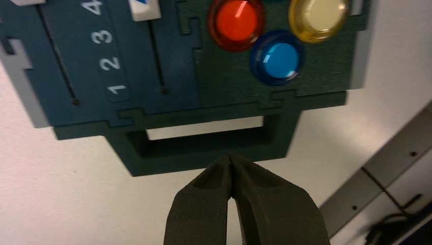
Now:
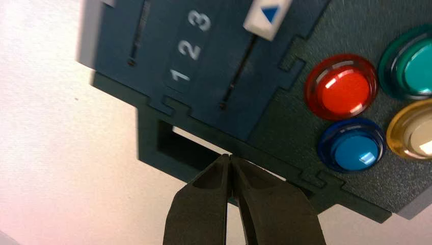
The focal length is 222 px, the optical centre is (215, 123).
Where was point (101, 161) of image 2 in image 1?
out of view
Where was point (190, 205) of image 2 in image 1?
on the gripper
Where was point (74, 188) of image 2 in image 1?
out of view
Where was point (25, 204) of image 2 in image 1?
out of view
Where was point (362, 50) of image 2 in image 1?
out of view
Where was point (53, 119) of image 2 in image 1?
out of view
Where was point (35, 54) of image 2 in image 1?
out of view
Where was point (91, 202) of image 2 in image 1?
out of view
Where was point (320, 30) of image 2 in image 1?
out of view
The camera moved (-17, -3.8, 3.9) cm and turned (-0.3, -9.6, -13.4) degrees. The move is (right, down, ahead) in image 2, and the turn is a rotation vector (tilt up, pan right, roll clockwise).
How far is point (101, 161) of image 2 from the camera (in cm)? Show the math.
In image 1: out of view, so can't triangulate
Depth ≈ 27.8 cm
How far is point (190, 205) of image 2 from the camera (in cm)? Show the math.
In image 1: it moves with the camera, so can't triangulate
Depth ≈ 7.6 cm
